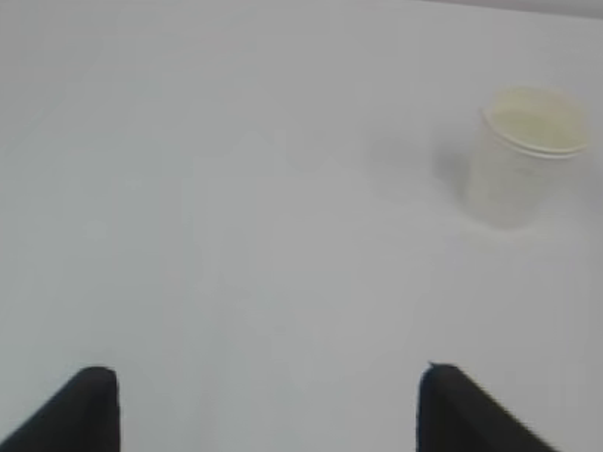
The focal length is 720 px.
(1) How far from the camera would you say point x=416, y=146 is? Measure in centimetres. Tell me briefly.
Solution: Roughly 59.5 cm from the viewpoint.
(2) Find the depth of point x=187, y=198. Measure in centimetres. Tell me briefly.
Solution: That's 52.7 cm.
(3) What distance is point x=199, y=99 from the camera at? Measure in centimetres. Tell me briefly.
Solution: Close to 61.0 cm.
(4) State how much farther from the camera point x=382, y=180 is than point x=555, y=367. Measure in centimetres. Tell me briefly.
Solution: The gap is 10.4 cm.
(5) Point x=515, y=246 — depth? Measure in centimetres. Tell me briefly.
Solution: 52.8 cm from the camera.
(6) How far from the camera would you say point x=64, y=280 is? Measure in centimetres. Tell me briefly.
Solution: Roughly 46.4 cm from the viewpoint.
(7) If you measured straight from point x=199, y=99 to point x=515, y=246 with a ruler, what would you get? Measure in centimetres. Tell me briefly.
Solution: 28.0 cm
